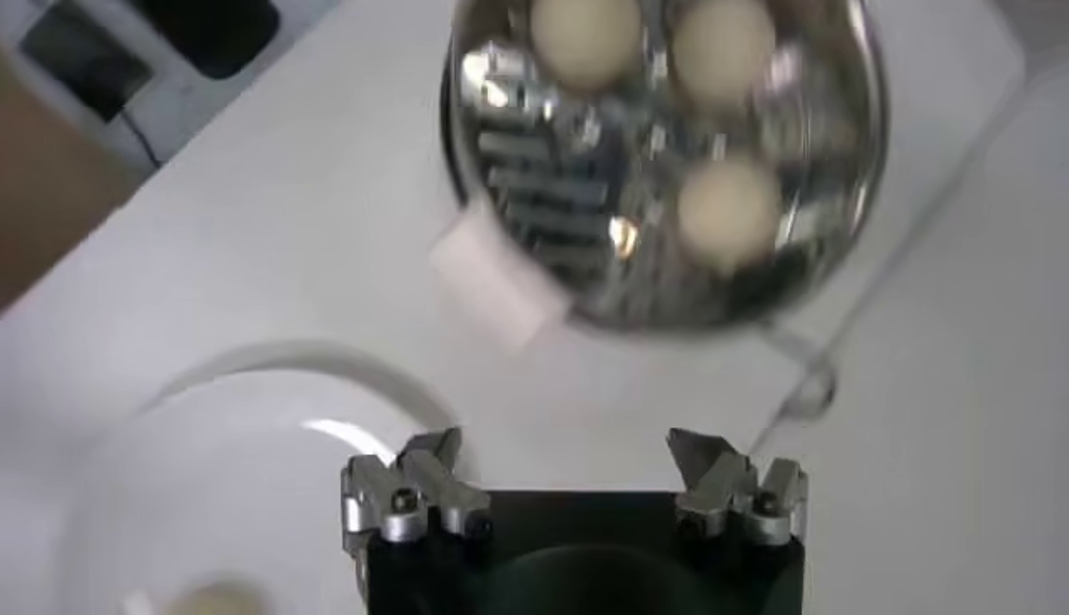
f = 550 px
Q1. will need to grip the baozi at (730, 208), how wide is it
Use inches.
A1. 2.7in

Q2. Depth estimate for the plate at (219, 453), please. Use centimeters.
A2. 45.4cm

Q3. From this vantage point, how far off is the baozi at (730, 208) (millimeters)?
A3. 371mm

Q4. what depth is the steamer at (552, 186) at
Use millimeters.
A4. 383mm

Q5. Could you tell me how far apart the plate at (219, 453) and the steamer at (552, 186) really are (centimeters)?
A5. 35.3cm

